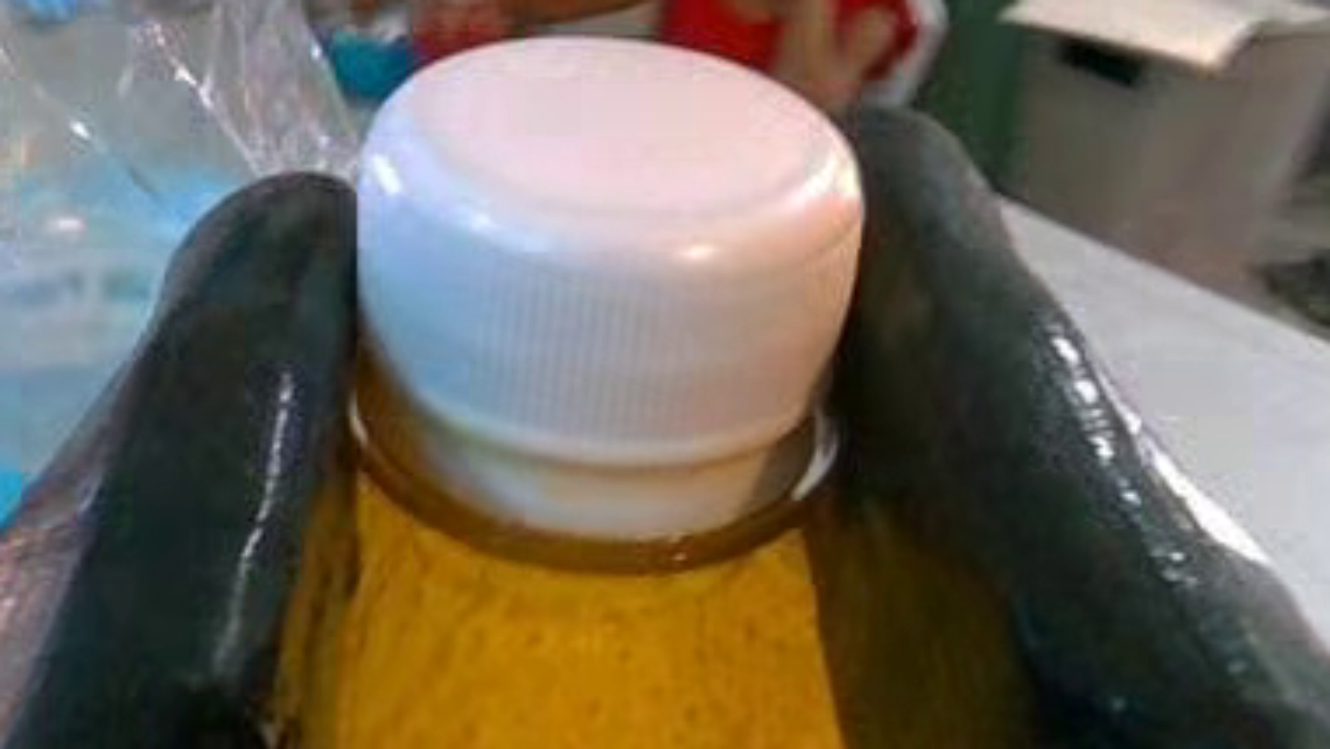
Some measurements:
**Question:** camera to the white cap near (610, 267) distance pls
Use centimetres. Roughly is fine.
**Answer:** 7

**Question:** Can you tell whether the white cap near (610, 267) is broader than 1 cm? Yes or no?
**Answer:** Yes.

